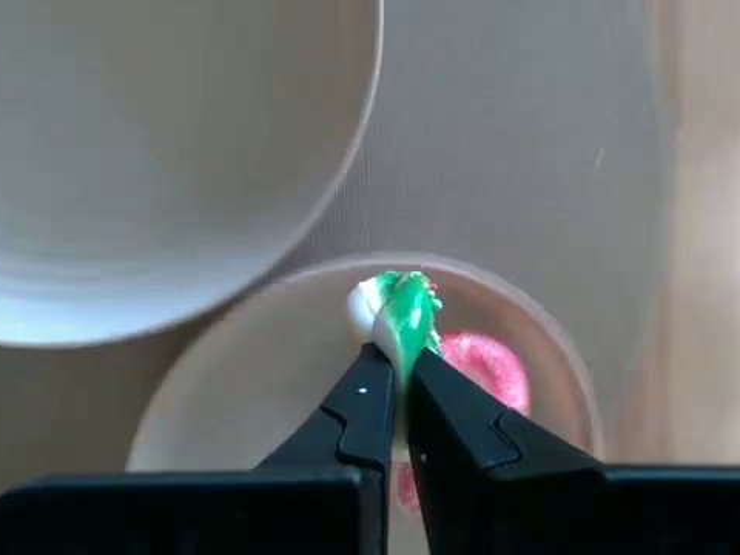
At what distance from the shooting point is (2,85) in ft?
0.485

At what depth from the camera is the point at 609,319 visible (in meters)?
0.215

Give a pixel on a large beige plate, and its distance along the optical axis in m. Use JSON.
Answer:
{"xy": [117, 141], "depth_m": 0.156}

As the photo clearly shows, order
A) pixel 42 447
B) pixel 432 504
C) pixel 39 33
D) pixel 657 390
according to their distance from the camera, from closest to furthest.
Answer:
pixel 432 504 → pixel 39 33 → pixel 42 447 → pixel 657 390

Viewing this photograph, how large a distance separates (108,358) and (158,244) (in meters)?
0.049

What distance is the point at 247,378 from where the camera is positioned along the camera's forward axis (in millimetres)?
174

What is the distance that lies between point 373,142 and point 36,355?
5.46 inches

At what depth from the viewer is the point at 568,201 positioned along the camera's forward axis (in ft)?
0.659

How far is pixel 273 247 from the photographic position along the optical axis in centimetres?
14.8

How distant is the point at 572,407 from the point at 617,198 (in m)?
0.091

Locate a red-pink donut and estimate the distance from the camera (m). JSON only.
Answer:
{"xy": [486, 370], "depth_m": 0.184}

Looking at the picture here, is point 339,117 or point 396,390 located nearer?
point 396,390

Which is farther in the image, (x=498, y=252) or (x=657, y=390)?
(x=657, y=390)

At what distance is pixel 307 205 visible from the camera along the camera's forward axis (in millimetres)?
158

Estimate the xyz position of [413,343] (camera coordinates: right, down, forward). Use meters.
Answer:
(0.009, 0.013, 0.098)

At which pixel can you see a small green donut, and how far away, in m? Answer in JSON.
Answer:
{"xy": [396, 313], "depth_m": 0.103}

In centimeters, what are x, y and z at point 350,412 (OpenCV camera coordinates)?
(-0.3, 2.0, 7.3)

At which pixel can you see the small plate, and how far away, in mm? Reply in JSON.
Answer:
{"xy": [241, 370], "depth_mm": 172}

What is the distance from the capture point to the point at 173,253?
15.4cm

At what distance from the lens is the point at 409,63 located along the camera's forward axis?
0.179 m

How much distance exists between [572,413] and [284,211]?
0.507ft
